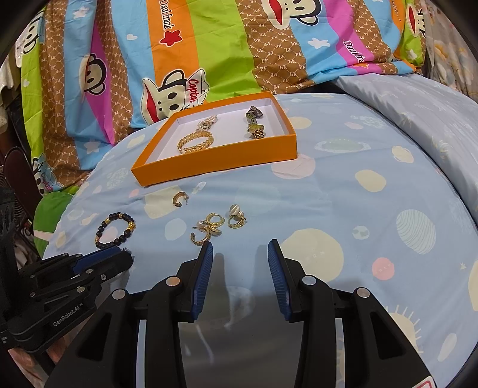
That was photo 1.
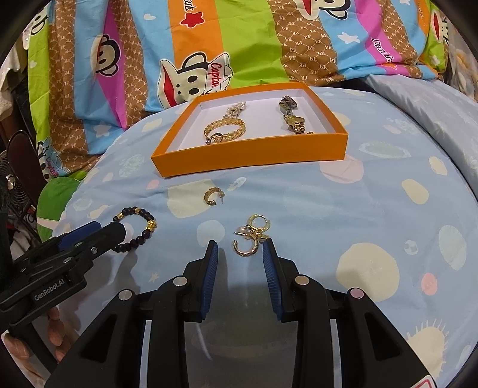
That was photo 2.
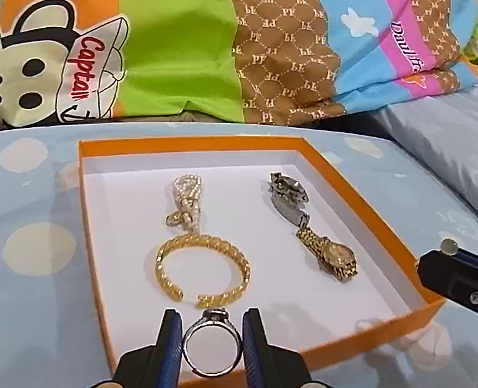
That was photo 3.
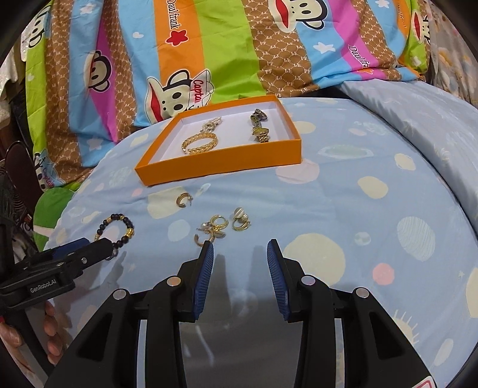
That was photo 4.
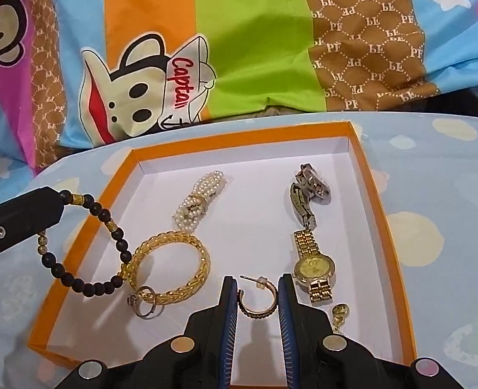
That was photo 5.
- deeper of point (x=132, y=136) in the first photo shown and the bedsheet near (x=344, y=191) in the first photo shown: point (x=132, y=136) in the first photo shown
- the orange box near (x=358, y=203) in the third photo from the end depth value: 294 millimetres
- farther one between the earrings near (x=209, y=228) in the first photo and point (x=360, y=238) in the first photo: the earrings near (x=209, y=228) in the first photo
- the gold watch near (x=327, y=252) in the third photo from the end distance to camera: 259 millimetres
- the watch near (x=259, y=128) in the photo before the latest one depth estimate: 256 millimetres
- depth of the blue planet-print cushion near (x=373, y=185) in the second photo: 137 millimetres
